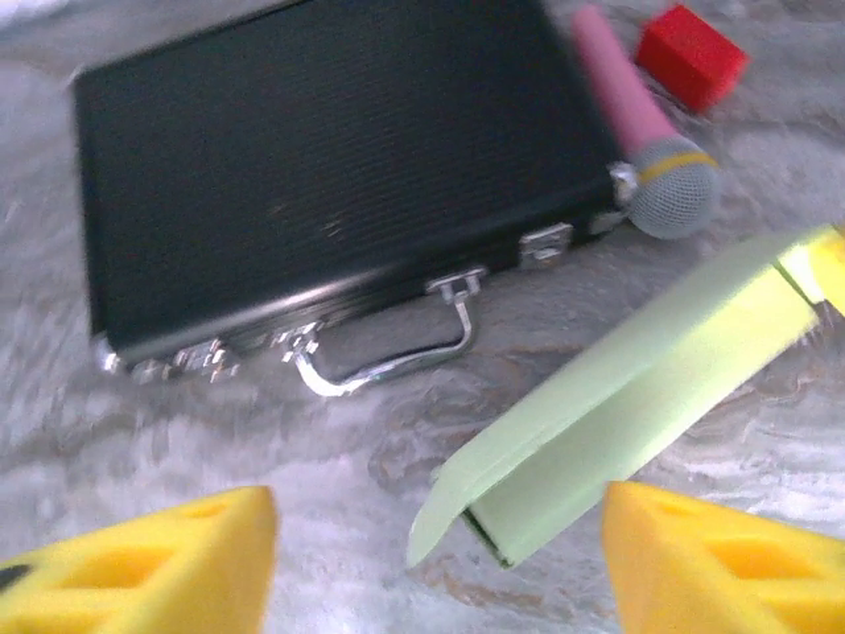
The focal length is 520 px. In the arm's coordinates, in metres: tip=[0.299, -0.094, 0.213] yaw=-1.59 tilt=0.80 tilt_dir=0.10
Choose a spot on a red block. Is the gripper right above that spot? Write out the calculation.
Red block: pixel (689, 56)
Spot straight below the gripper: (464, 510)
Offset right in the image: about 0.138 m
Offset up in the image: about 0.260 m
Image right, in the arm's axes = (cos(yaw), sin(yaw)) = (cos(-1.59), sin(-1.59)) = (-0.019, -1.000)
Image up, in the arm's axes = (-sin(yaw), cos(yaw)) = (1.000, -0.019)
Move = offset right * image right + offset up * image up = 0.138 * (-0.019, -1.000) + 0.260 * (1.000, -0.019) = (0.257, -0.143) m
Goal = tip + move = (0.299, -0.094) + (0.257, -0.143) = (0.556, -0.237) m
Distance to move = sqrt(0.257^2 + (-0.143)^2) = 0.294 m
Lined up (within 0.02 m)? 0.294 >= 0.02, so no
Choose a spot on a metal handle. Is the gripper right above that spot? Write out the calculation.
Metal handle: pixel (398, 358)
Spot straight below the gripper: (464, 510)
Offset right in the image: about -0.046 m
Offset up in the image: about 0.082 m
Image right, in the arm's axes = (cos(yaw), sin(yaw)) = (cos(-1.59), sin(-1.59)) = (-0.019, -1.000)
Image up, in the arm's axes = (-sin(yaw), cos(yaw)) = (1.000, -0.019)
Move = offset right * image right + offset up * image up = -0.046 * (-0.019, -1.000) + 0.082 * (1.000, -0.019) = (0.083, 0.044) m
Goal = tip + move = (0.299, -0.094) + (0.083, 0.044) = (0.382, -0.050) m
Distance to move = sqrt(0.083^2 + 0.044^2) = 0.094 m
Lined up (within 0.02 m)? 0.094 >= 0.02, so no
